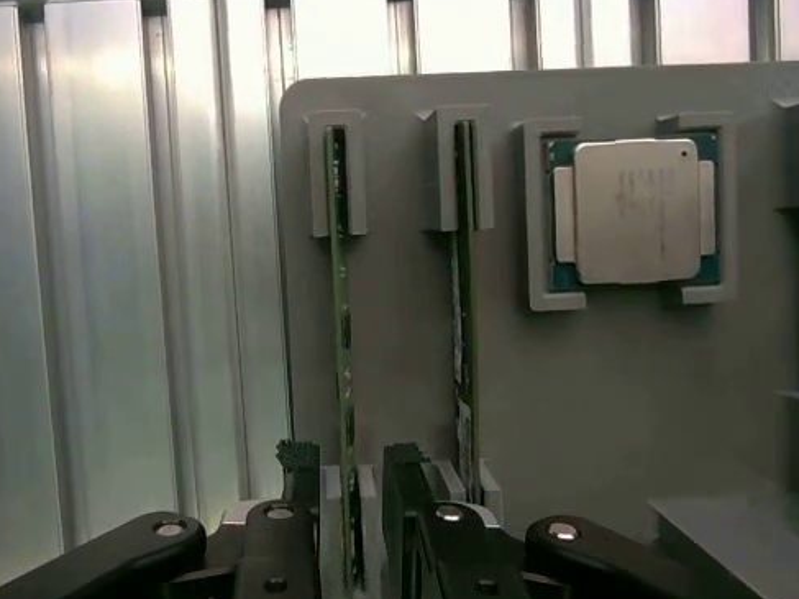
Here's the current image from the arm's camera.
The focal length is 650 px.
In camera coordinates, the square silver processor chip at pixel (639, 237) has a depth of 19 centimeters.
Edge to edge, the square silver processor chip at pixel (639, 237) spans 4 centimeters.
